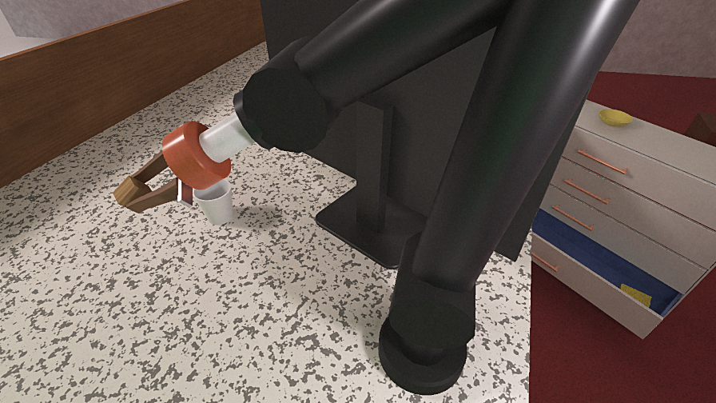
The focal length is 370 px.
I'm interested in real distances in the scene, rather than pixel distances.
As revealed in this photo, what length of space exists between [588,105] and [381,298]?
1280 mm

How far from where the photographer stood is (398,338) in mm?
532

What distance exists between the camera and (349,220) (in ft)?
2.535

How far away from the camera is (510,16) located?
24.1 centimetres

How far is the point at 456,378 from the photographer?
1.687 ft

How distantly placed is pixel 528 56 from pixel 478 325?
474mm

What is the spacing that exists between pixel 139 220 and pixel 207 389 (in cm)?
43.0

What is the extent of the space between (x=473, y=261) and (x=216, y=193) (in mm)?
599

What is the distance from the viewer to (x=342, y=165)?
2.452 ft

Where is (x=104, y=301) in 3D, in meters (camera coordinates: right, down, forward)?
(-0.434, 0.172, 0.630)

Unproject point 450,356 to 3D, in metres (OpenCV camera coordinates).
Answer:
(0.131, 0.220, 0.523)

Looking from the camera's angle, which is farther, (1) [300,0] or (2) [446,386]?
(1) [300,0]

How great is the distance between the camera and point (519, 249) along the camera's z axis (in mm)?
562

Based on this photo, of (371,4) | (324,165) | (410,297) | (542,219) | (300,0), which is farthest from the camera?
(542,219)

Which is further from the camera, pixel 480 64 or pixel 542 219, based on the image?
pixel 542 219

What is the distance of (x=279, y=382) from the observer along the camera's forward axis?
1.734 ft

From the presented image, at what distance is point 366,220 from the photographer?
29.24 inches
